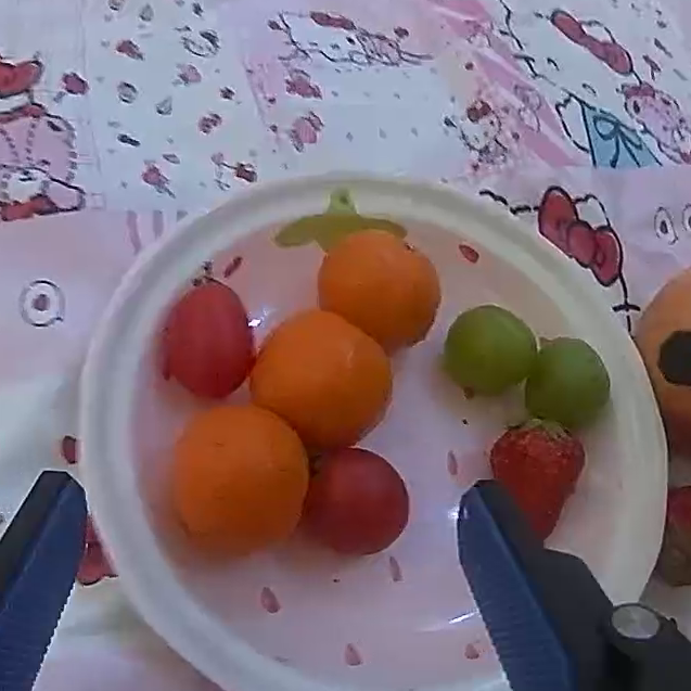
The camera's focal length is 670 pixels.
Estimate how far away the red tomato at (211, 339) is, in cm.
21.4
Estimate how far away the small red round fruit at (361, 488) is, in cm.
20.2
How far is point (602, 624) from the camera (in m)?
0.073
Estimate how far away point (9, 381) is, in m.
0.200
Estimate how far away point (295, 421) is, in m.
0.191
